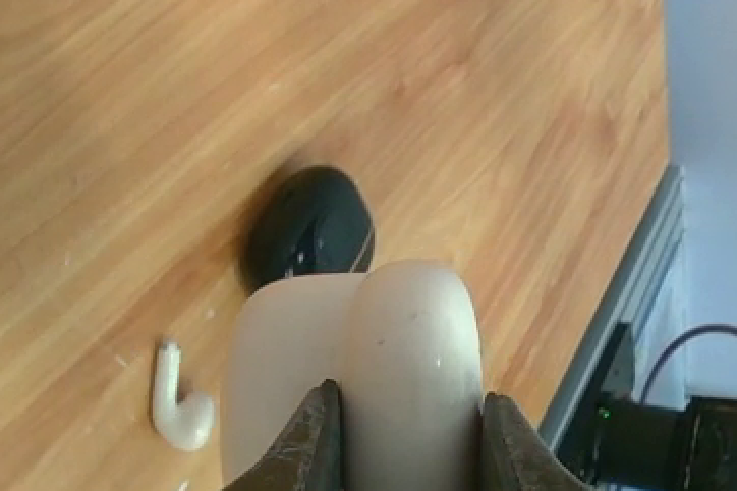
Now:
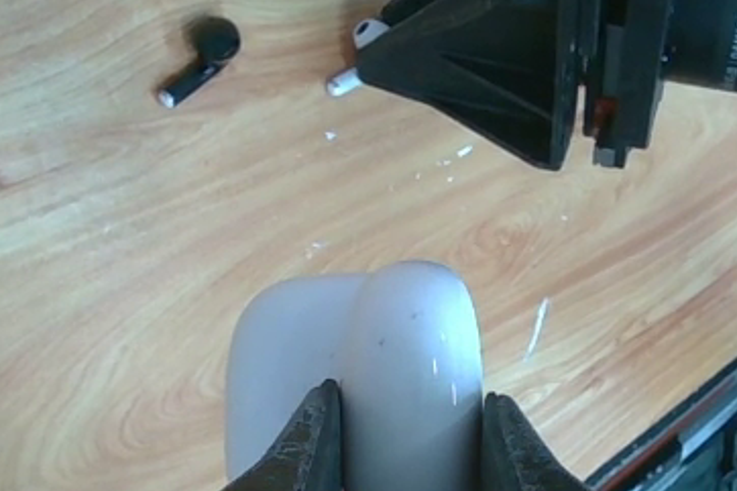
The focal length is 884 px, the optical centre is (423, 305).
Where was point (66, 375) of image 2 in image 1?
out of view
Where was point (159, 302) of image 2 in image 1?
out of view
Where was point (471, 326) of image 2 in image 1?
moved
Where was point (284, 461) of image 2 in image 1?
on the gripper
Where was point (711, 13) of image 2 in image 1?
out of view
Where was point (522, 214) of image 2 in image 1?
hidden
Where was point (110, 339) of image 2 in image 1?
out of view
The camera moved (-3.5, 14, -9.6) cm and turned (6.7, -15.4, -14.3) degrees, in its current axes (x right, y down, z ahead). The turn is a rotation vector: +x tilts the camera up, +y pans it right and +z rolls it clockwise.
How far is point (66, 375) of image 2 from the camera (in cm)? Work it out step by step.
In image 1: out of view, so can't triangulate
Depth ≈ 27.2 cm
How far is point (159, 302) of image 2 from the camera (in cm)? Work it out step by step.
In image 1: out of view, so can't triangulate
Depth ≈ 28.7 cm
